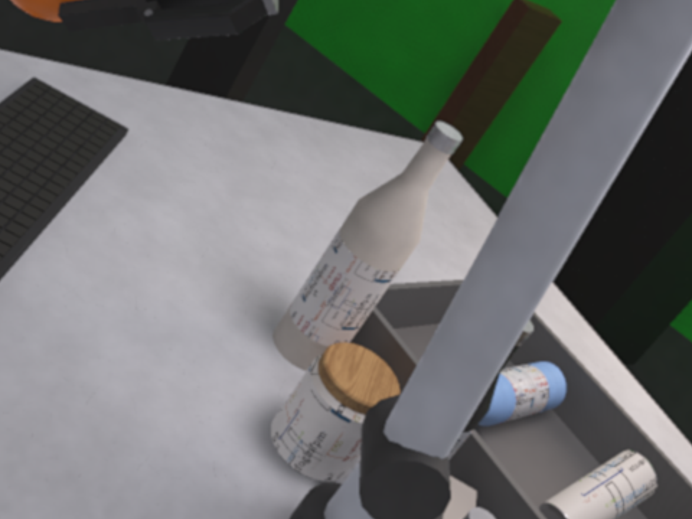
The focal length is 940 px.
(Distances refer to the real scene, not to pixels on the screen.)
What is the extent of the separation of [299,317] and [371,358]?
126 millimetres

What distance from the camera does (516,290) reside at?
65.7 centimetres

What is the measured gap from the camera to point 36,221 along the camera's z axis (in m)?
0.96

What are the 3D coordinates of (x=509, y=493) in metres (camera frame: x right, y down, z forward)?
(0.159, 0.228, 0.915)

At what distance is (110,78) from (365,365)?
641 millimetres

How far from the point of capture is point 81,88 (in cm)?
124.0

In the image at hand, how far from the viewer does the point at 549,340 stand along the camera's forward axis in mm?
1212

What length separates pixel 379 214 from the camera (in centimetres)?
92.6

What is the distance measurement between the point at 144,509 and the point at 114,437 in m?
0.07

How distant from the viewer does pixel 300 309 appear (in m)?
0.99

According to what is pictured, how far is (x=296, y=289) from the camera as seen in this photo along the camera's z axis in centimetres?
113.0

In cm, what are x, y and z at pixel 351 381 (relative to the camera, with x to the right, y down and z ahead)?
(0.5, 11.0, 85.3)

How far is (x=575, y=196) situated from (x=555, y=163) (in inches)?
1.03

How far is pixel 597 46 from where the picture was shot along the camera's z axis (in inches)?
23.10

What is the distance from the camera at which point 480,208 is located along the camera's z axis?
1.63 metres

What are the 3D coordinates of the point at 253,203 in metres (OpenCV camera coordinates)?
(-0.121, -0.073, 1.235)
